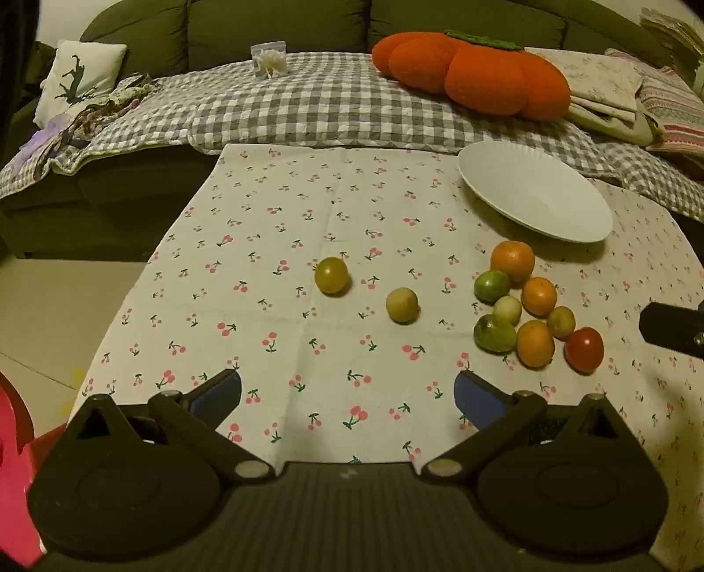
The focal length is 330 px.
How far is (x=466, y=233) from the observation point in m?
0.317

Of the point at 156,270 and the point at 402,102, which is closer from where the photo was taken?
the point at 156,270

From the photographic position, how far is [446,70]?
0.378 meters

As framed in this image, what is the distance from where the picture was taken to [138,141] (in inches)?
17.69

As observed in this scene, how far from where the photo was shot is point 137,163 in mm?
478

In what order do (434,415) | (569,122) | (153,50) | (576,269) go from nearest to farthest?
(434,415), (576,269), (569,122), (153,50)

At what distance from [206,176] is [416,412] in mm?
483

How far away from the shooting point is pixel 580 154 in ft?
1.343

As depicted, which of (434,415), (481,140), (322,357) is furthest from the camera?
(481,140)

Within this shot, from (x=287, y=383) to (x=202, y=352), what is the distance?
77 millimetres

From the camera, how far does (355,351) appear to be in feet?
0.802

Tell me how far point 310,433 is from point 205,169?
0.454m

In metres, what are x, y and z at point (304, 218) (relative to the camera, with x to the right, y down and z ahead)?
(-0.046, -0.082, 0.341)

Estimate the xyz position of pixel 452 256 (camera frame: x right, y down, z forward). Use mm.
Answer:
(102, -38, 306)

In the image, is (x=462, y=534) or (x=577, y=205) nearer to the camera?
(x=462, y=534)

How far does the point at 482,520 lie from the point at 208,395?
98 mm

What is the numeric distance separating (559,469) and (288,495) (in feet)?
0.183

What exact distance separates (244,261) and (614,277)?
1.334 feet

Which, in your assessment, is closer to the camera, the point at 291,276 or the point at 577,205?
the point at 291,276

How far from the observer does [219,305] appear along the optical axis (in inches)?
10.70

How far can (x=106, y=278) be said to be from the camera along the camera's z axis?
2.338 feet

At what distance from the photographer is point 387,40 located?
17.55 inches

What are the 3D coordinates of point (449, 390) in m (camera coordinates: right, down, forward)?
(0.073, 0.069, 0.222)
